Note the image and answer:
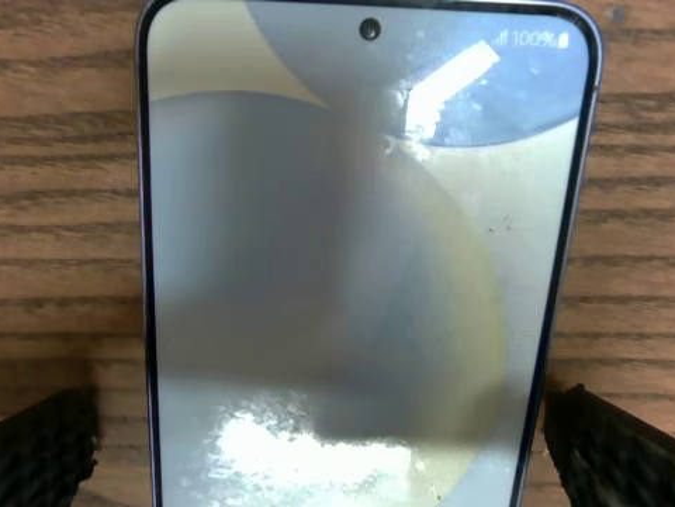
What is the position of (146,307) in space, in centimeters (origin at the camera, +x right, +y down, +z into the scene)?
(-3.5, 1.0, 8.2)

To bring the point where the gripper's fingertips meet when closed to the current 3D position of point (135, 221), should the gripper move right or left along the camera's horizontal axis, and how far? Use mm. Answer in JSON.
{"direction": "left", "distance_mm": 32}

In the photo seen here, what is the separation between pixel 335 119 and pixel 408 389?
0.052 metres

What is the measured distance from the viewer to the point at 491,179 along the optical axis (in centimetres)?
7.9

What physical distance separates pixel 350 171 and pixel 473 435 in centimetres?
5.7

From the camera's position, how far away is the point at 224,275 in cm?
8.0

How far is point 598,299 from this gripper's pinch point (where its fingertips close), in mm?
64

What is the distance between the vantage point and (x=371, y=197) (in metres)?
0.079

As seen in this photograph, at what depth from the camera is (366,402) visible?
0.289ft

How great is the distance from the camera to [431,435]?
3.58 inches

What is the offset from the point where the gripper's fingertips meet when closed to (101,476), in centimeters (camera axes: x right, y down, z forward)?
(-4.6, 1.6, 0.3)

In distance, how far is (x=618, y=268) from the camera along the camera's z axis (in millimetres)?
94

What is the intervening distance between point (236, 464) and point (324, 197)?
56 mm

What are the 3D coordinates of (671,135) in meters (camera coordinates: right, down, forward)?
(0.062, -0.022, 0.089)

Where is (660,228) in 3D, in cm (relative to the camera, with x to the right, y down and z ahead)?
(6.3, -0.5, 9.3)

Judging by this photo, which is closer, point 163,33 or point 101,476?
point 163,33

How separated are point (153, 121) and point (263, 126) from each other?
1.8 cm

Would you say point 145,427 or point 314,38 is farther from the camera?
point 145,427

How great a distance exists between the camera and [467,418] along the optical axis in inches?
3.56

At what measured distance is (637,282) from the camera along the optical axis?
0.095m

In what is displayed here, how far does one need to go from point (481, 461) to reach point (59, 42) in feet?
0.368

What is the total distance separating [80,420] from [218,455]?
0.099 feet

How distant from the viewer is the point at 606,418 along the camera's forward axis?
0.081 meters
